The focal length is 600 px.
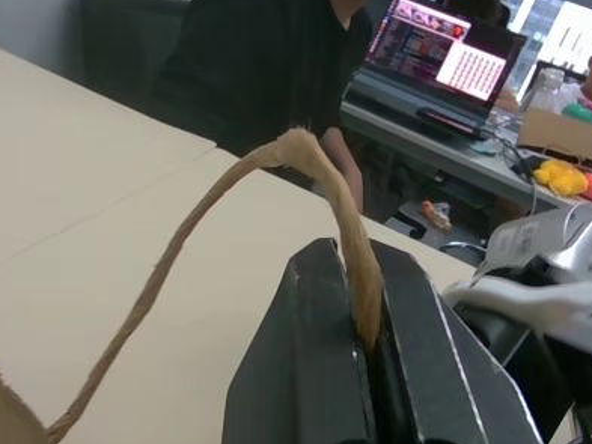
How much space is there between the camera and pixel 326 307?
7.0cm

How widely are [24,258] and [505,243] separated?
1.097 ft

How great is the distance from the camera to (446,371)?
64mm

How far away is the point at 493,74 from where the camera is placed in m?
1.24

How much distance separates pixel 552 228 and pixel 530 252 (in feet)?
0.06

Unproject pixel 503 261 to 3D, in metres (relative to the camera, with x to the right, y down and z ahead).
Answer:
(0.094, 0.018, 0.272)

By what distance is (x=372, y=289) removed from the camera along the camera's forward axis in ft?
0.23

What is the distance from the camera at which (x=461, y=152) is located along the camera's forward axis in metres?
1.16

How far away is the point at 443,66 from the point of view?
125.9cm

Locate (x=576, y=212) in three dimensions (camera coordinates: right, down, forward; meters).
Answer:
(0.126, -0.004, 0.272)

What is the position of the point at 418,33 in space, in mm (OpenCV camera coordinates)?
(255, -397, 1253)

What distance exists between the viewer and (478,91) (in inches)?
49.45

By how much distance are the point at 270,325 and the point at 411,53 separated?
1.27 m

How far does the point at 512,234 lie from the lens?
0.29 metres

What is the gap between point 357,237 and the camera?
76mm

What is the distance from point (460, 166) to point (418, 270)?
1136 mm

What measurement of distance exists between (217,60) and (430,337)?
0.87 meters

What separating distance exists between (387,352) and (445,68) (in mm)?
1276
